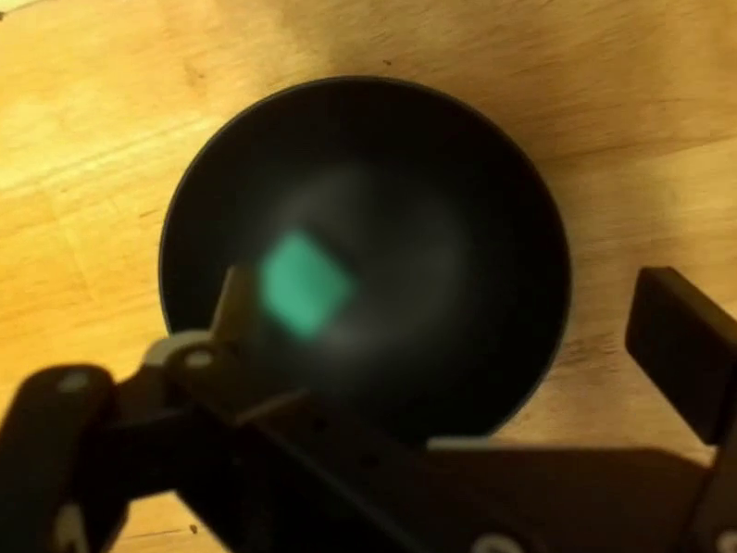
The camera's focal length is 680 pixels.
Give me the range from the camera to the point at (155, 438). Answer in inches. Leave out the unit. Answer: 4.4
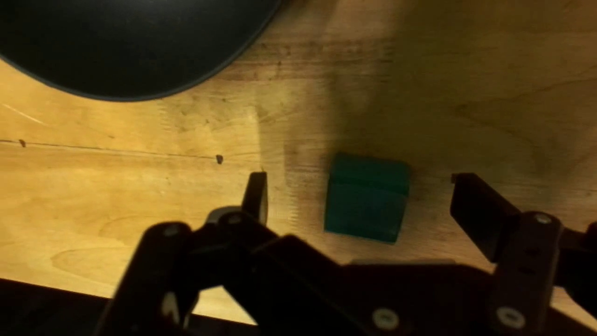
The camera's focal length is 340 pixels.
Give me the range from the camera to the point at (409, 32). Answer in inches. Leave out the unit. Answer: 6.6
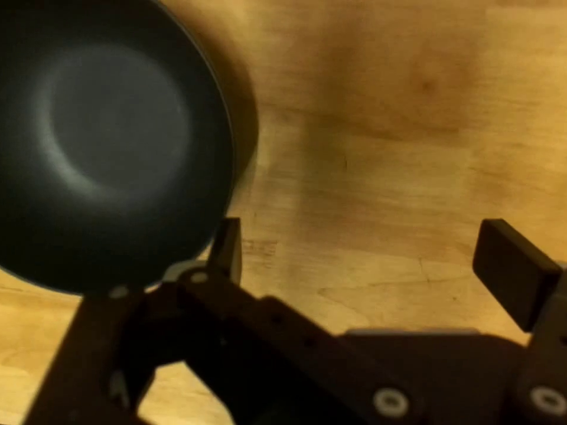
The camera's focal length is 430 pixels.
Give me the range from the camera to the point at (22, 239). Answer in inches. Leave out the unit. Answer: 10.5
